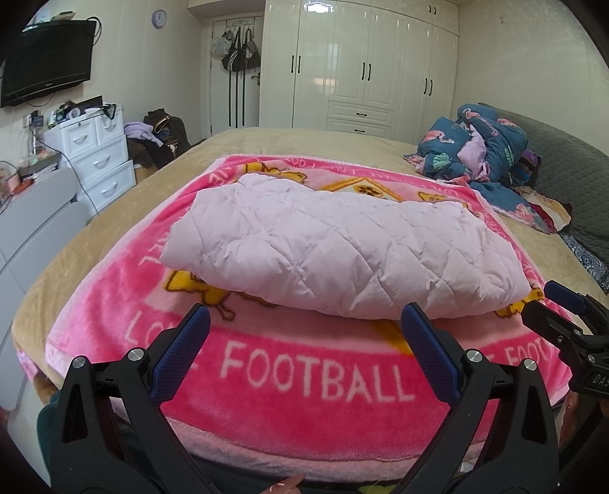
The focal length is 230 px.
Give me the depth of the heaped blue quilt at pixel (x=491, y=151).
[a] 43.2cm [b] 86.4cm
[b] 86.4cm
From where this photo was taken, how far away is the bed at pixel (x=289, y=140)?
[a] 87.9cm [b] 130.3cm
[b] 130.3cm
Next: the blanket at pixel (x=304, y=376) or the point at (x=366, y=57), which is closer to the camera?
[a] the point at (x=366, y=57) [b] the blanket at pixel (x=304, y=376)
[b] the blanket at pixel (x=304, y=376)
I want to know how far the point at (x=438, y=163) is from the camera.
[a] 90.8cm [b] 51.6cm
[a] 90.8cm
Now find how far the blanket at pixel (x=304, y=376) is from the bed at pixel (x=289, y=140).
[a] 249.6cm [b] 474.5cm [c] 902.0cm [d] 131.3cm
[d] 131.3cm
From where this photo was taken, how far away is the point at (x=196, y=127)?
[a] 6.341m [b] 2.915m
[b] 2.915m
